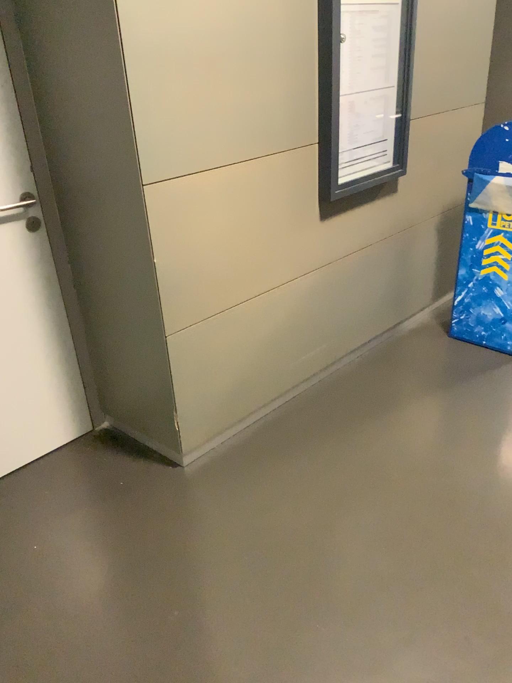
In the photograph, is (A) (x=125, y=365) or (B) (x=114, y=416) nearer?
(A) (x=125, y=365)

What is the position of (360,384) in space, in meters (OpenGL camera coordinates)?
(0.49, -0.23, -2.65)

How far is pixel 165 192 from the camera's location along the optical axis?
175 cm

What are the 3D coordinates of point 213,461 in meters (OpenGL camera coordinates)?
(-0.16, -0.50, -2.23)

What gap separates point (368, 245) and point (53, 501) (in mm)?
1710

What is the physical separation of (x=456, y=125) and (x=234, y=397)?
1802 mm

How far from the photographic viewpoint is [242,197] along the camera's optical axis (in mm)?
1996

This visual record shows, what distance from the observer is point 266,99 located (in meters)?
1.93

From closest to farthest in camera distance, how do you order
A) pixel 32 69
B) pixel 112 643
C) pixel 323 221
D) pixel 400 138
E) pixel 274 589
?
pixel 112 643
pixel 274 589
pixel 32 69
pixel 323 221
pixel 400 138

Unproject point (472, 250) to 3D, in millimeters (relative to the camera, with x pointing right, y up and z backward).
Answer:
(1036, 397, -2719)

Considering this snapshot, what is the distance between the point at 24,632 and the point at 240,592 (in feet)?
2.02

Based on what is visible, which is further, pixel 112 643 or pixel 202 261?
pixel 202 261

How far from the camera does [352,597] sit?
165 cm

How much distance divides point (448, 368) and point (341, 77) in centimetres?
141

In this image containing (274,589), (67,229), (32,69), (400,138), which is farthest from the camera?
(400,138)

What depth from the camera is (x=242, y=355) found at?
88.5 inches

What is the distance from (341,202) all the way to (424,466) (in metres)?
1.09

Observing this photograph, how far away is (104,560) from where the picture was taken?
1813 millimetres

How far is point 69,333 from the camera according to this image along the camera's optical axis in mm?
2219

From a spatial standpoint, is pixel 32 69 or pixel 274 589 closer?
pixel 274 589

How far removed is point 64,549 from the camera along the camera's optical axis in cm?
186

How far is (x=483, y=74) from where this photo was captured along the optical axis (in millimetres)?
2898

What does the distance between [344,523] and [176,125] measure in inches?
54.3
